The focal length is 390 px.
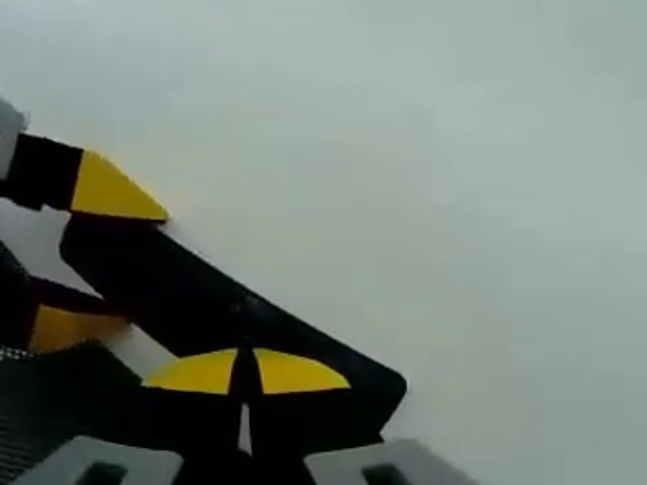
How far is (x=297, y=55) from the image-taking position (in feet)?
0.49

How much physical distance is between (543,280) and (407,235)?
0.194 ft

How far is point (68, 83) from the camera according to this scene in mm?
164

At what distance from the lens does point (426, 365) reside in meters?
0.14

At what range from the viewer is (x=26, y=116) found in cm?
16.7

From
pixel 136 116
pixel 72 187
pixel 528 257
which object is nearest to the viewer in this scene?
pixel 72 187

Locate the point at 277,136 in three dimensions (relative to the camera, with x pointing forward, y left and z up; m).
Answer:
(0.149, 0.018, 0.042)

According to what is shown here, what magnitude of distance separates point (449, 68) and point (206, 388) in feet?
0.47

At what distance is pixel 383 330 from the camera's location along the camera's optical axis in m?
0.14

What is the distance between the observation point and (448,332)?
137mm

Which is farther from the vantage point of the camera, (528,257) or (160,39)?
(160,39)

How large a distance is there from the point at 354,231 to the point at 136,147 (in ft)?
0.34

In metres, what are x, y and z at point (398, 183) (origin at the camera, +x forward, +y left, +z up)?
(0.142, -0.028, 0.021)

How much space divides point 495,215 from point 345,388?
3.48 inches

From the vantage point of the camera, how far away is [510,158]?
138 millimetres

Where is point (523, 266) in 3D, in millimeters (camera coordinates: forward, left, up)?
(135, -77, -12)

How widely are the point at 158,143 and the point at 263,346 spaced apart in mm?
98

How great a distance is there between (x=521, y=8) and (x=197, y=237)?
0.586ft

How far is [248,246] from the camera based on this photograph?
0.15 metres

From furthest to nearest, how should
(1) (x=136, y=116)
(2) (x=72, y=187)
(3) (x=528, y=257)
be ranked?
(1) (x=136, y=116) → (3) (x=528, y=257) → (2) (x=72, y=187)

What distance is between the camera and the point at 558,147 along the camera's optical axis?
0.443 ft

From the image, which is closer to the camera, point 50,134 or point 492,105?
point 492,105

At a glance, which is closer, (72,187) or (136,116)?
(72,187)
